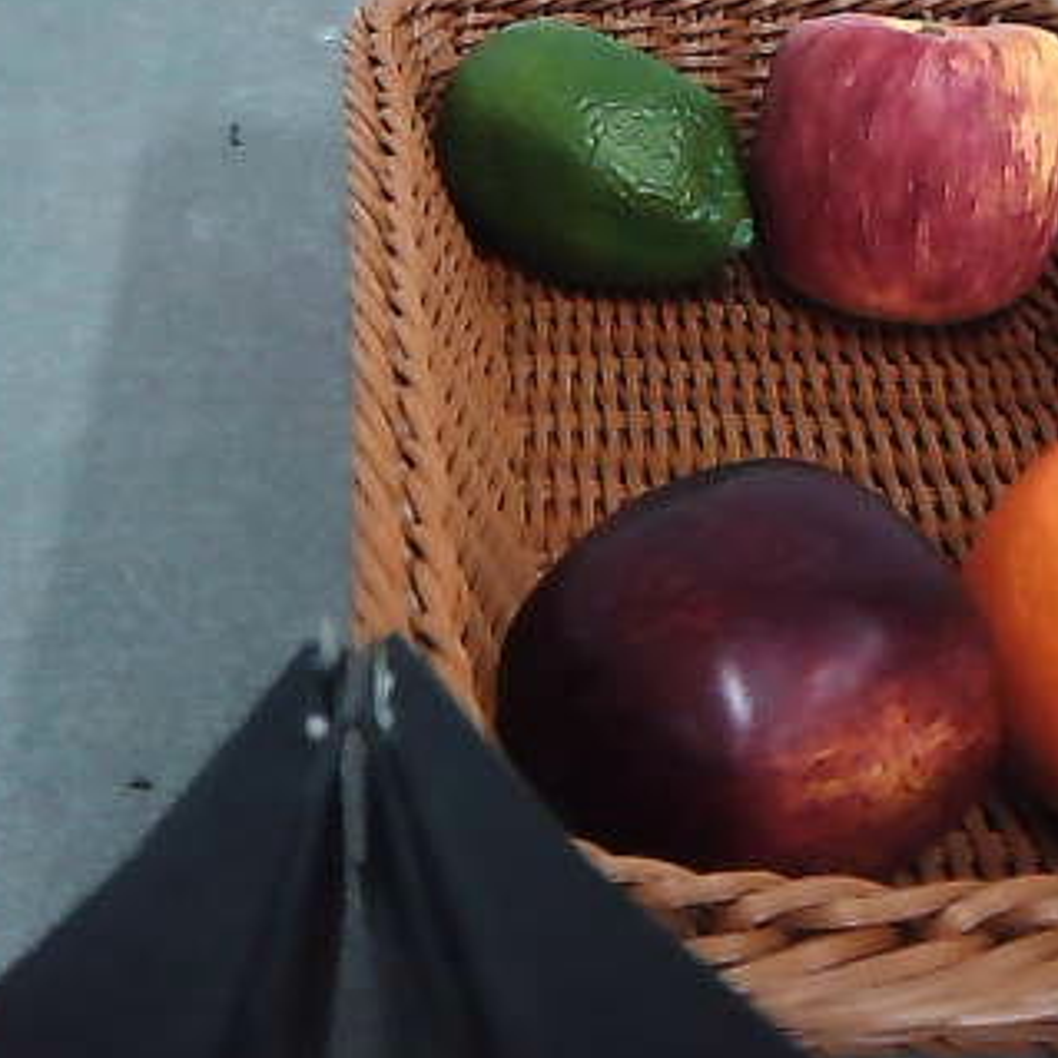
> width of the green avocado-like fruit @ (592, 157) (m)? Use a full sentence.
The green avocado-like fruit @ (592, 157) has a width of 0.06 metres.
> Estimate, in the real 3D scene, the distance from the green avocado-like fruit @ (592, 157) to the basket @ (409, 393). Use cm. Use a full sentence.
The basket @ (409, 393) lies at a distance from the green avocado-like fruit @ (592, 157) of about 12 centimetres.
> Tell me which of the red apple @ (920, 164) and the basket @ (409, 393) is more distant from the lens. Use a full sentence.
Of the red apple @ (920, 164) and the basket @ (409, 393), the one farther from the camera is the red apple.
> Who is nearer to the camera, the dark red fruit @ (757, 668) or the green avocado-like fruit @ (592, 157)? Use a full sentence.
In this photo, of the dark red fruit @ (757, 668) and the green avocado-like fruit @ (592, 157), the one closer to the camera is the dark red fruit.
